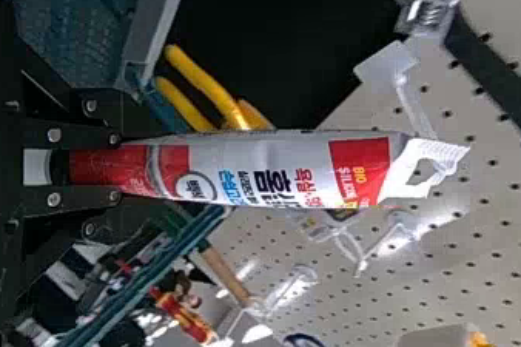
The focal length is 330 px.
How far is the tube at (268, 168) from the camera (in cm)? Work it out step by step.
Real size ≈ 2.2 cm
Endpoints: (268, 131), (268, 205)
Size in the image = 205 - 131 = 74 px
Distance = focal length * real size / size in the image = 330 * 2.2 / 74 = 9.8 cm
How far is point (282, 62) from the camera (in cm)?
34.8
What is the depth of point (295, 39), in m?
0.330
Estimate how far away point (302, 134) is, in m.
0.097
